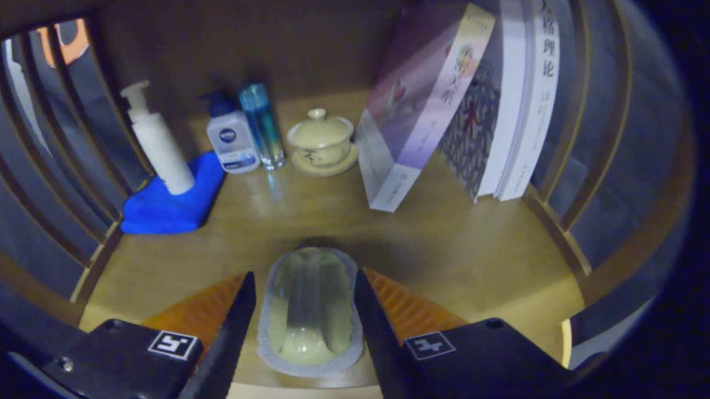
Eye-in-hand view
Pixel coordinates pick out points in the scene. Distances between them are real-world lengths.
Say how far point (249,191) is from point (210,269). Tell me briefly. ~13.8 cm
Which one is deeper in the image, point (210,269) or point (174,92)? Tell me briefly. Point (174,92) sits farther back.
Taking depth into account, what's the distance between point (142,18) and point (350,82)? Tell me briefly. Looks like 32.6 cm.
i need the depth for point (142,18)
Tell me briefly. Point (142,18) sits about 18.4 cm away.
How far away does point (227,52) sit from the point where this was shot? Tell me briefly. It's about 26.5 cm away.
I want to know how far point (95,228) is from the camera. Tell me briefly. Approximately 21.9 cm.
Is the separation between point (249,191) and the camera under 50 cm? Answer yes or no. Yes
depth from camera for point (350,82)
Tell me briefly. I'd estimate 32.9 cm.
